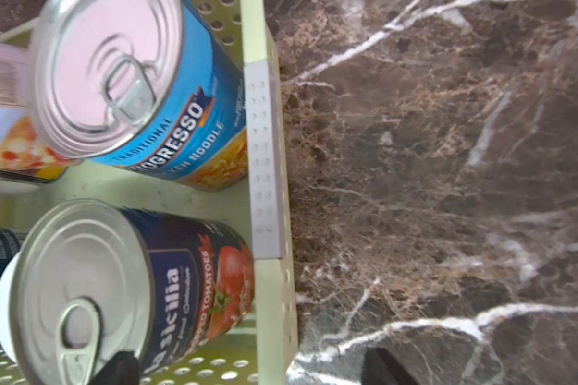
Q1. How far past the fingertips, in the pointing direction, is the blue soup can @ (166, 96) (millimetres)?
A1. 62 millimetres

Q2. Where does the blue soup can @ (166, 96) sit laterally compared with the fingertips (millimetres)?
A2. 31 millimetres to the left

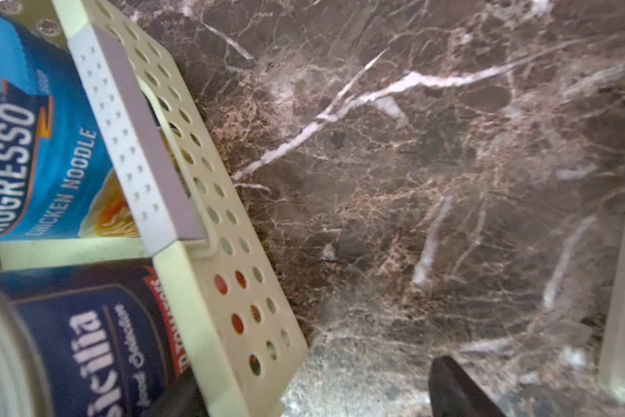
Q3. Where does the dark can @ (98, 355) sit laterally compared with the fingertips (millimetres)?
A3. 56 millimetres to the left

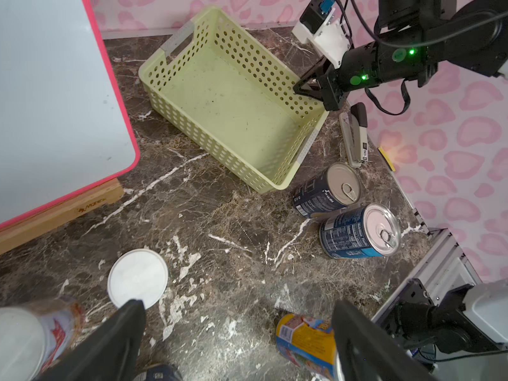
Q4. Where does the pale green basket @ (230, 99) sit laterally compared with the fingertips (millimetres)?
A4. 17 millimetres to the left

